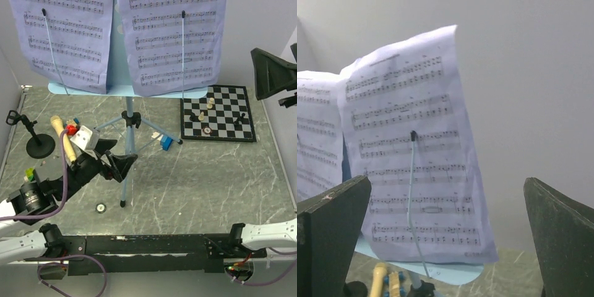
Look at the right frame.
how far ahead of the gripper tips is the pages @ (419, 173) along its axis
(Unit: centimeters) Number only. 11.7
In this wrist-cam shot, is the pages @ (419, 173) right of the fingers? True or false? false
